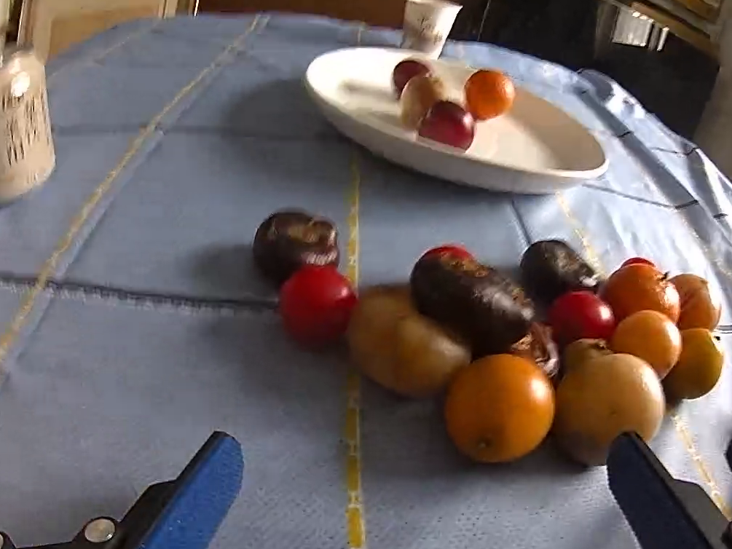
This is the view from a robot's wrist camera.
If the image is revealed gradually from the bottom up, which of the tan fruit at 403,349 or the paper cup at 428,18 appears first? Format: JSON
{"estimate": "the tan fruit"}
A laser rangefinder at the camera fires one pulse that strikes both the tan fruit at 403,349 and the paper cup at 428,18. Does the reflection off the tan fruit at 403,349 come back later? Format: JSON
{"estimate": "no"}
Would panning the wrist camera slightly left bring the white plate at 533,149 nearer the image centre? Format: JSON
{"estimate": "no"}
